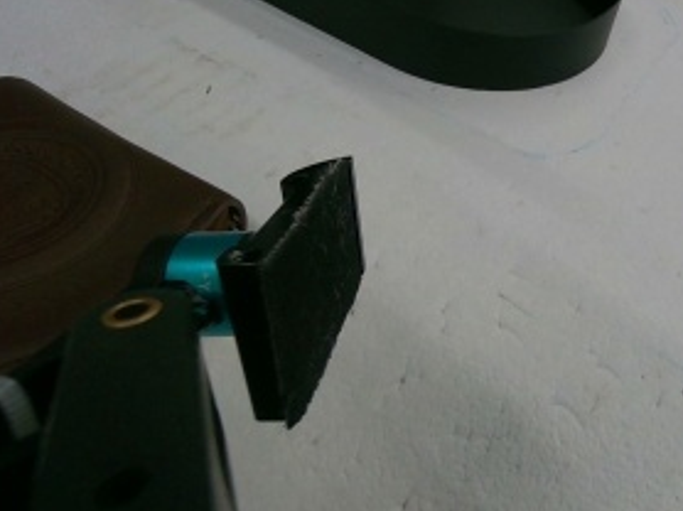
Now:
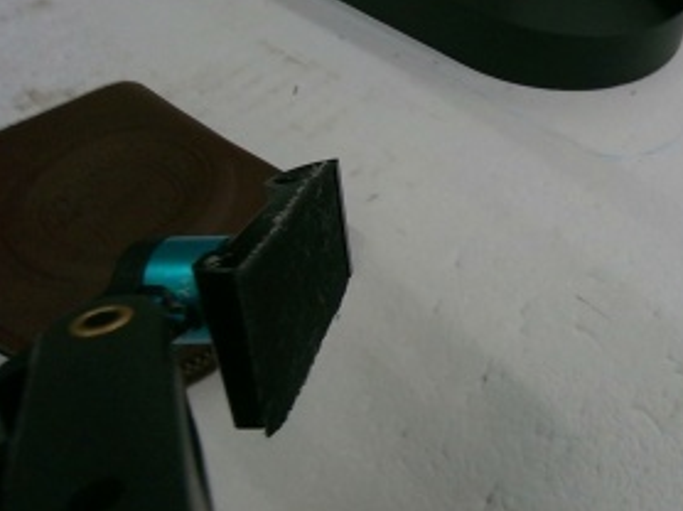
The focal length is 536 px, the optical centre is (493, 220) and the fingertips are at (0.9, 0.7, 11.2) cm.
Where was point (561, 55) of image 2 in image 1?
[485, 54]
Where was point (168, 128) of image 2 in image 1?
[57, 128]
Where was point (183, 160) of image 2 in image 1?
[71, 161]
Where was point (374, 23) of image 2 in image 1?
[296, 22]
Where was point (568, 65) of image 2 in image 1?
[496, 65]
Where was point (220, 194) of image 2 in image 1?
[110, 197]
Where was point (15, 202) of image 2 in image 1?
out of view
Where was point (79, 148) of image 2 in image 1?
out of view
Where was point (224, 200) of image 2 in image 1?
[115, 203]
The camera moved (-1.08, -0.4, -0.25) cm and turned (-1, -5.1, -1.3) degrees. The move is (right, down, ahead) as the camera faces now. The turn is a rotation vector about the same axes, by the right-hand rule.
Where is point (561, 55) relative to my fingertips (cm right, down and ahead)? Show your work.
Match in image 1: (485, 54)
Lens distortion: small
Corrected for the turn = (485, 54) rotated by (1, 5.1, 1.3) degrees = (537, 44)
Shift in x = 537 - 561 = -24 px
Pixels from centre = 537 - 493 = 44 px
Depth = (focal length · move right - pixels from centre · move ahead) / shift = (536 · (-1.08) - 44 · (-0.25)) / (-24) = (-578.88 - (-11)) / (-24) = -567.88 / (-24) = 23.7 cm
Right of the camera = (x - centre x) · depth / focal length = (561 - 493) · 23.7 / 536 = 3.0 cm
Down from the camera = (y - centre y) · depth / focal length = (55 - 220) · 23.7 / 536 = -7.3 cm
Offset = (right, down, depth) - fingertips = (3.0, -7.3, 23.7) - (0.9, 0.7, 11.2) = (2.1, -8.0, 12.5) cm
Would closing now pinch that exact spot? no
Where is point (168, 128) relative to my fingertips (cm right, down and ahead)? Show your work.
Match in image 1: (57, 128)
Lens distortion: small
Corrected for the turn = (57, 128) rotated by (1, 5.1, 1.3) degrees = (132, 116)
Shift in x = 132 - 168 = -36 px
Pixels from centre = 132 - 493 = -361 px
Depth = (focal length · move right - pixels from centre · move ahead) / shift = (536 · (-1.08) - (-361) · (-0.25)) / (-36) = (-578.88 - 90.25) / (-36) = -669.13 / (-36) = 18.6 cm
Right of the camera = (x - centre x) · depth / focal length = (168 - 493) · 18.6 / 536 = -11.3 cm
Down from the camera = (y - centre y) · depth / focal length = (128 - 220) · 18.6 / 536 = -3.2 cm
Offset = (right, down, depth) - fingertips = (-11.3, -3.2, 18.6) - (0.9, 0.7, 11.2) = (-12.2, -3.9, 7.4) cm
Would closing now pinch that exact spot? no
